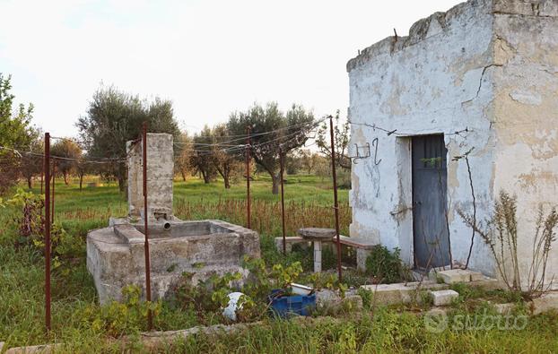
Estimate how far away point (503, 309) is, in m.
4.723
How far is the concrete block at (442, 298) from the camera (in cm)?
487.5
